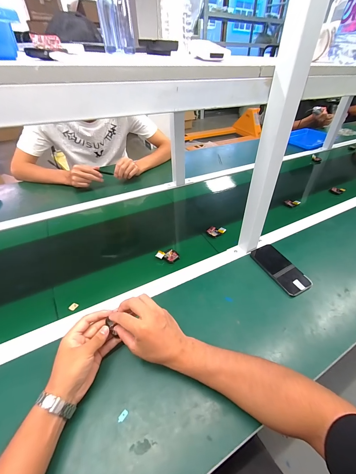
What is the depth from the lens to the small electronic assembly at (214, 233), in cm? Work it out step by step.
Opposite edges: (206, 230), (225, 232)
True size parallel to the image plane ≈ 6.1 cm
Size in the image = √((225 − 206)² + (232 − 230)²) = 19 px
Focal length ≈ 220 px
Depth = focal length × true size ÷ size in the image = 220 × 6.1 ÷ 19 = 70.6 cm
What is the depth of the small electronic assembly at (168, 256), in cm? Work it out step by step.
Opposite edges: (158, 251), (178, 259)
True size parallel to the image plane ≈ 6.1 cm
Size in the image = √((178 − 158)² + (259 − 251)²) = 22 px
Depth = focal length × true size ÷ size in the image = 220 × 6.1 ÷ 22 = 61.0 cm
